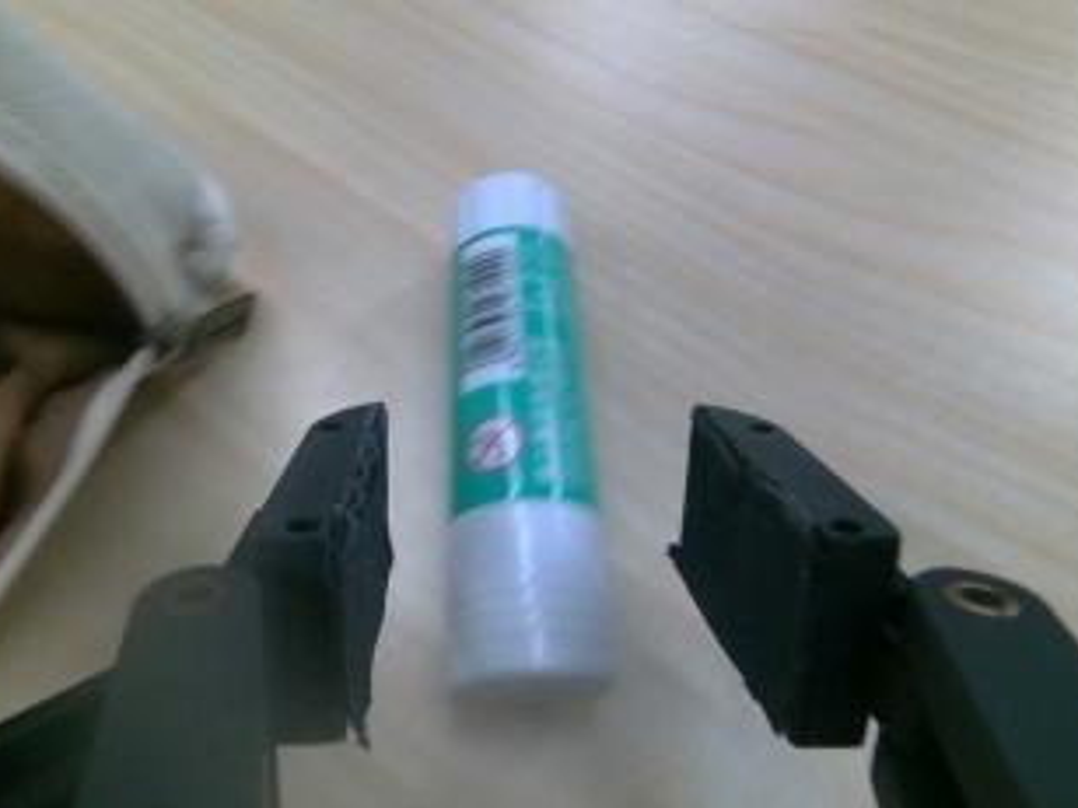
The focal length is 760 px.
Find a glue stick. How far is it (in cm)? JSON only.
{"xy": [530, 599], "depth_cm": 11.0}
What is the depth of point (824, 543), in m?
0.07
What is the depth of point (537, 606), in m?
0.11
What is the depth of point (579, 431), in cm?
12.5
